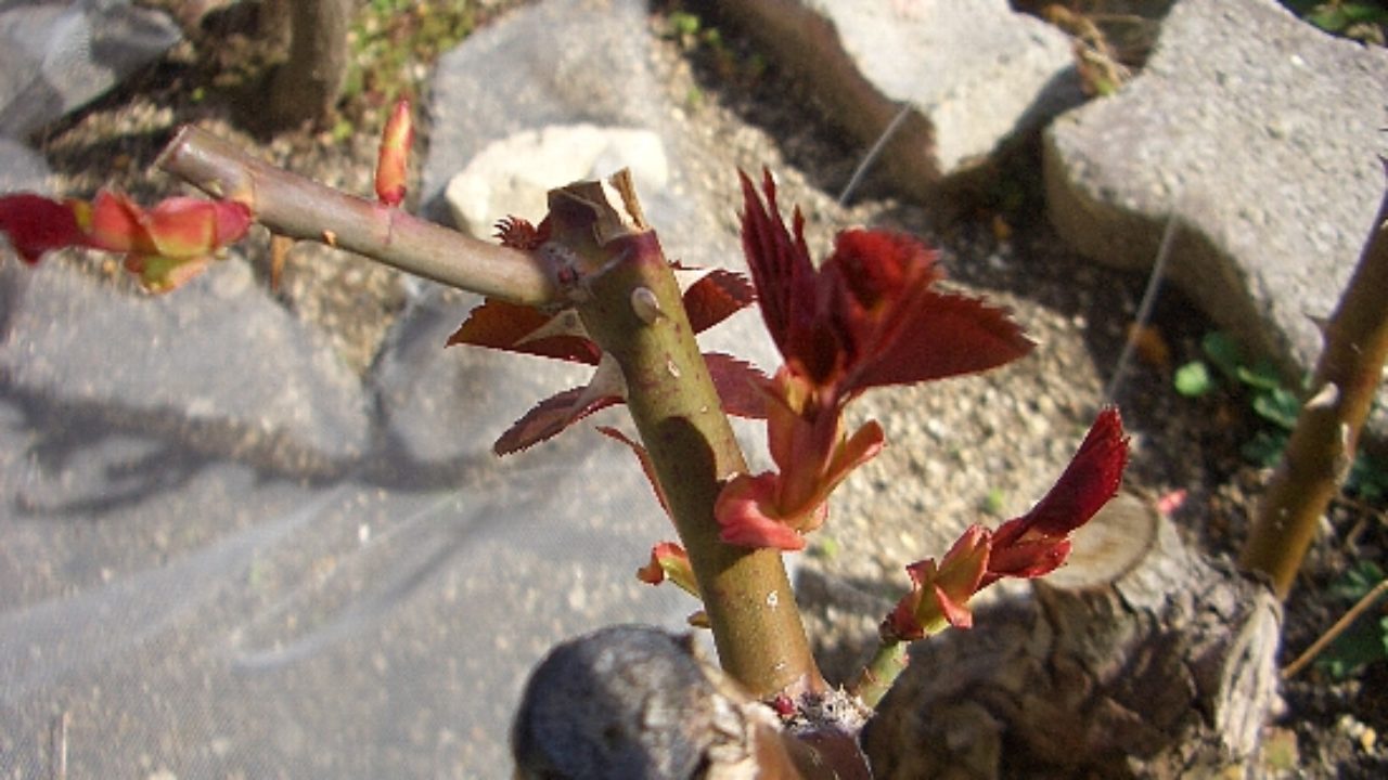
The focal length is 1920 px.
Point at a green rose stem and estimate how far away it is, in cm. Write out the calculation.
Position in the image: (614, 322)
Endpoints: (187, 128), (819, 677)
Size in the image = √((819 - 187)² + (677 - 128)²) = 837 px
Physical size ≈ 10.7 cm
Depth = focal length × physical size / size in the image = 1920 × 10.7 / 837 = 24.5 cm
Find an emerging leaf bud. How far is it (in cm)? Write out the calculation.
Position in the image: (395, 156)
Endpoints: (387, 204), (402, 99)
Size in the image = √((402 - 387)² + (204 - 99)²) = 106 px
Physical size ≈ 1.4 cm
Depth = focal length × physical size / size in the image = 1920 × 1.4 / 106 = 25.4 cm
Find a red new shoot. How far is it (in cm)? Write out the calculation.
Position in the image: (843, 356)
Endpoints: (754, 546), (901, 235)
Size in the image = √((901 - 754)² + (546 - 235)²) = 344 px
Physical size ≈ 4.2 cm
Depth = focal length × physical size / size in the image = 1920 × 4.2 / 344 = 23.4 cm
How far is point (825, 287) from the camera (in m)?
0.222
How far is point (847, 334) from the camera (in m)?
0.225
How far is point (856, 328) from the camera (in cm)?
22.4
